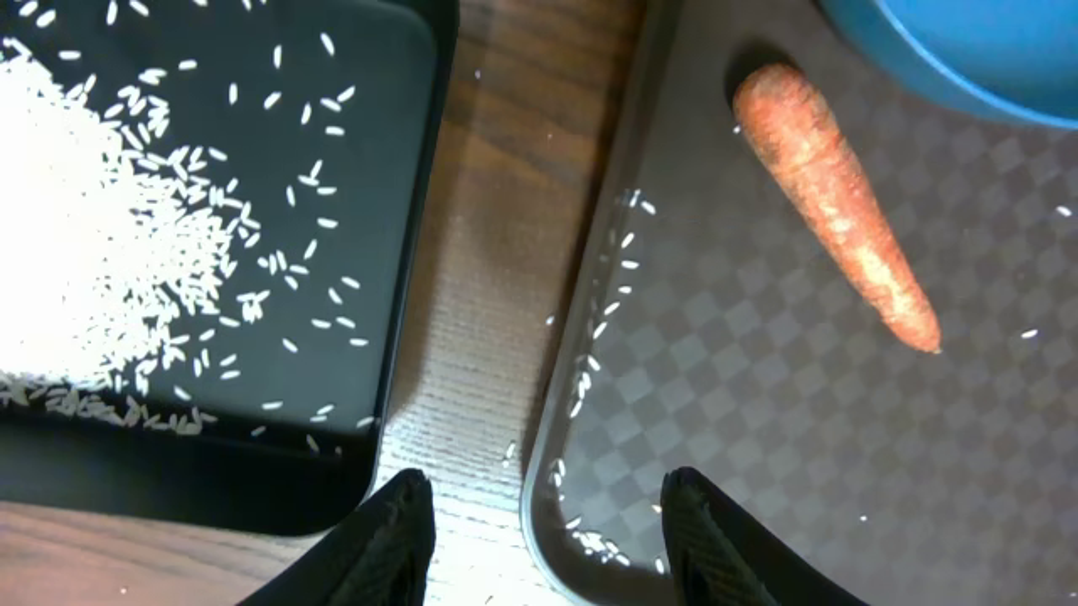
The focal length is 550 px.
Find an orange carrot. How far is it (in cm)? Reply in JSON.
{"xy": [792, 132], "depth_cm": 18.4}
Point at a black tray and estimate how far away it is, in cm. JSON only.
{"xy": [226, 478], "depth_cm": 18.9}
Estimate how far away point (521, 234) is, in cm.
20.6
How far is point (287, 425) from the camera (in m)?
0.204
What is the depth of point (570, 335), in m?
0.209
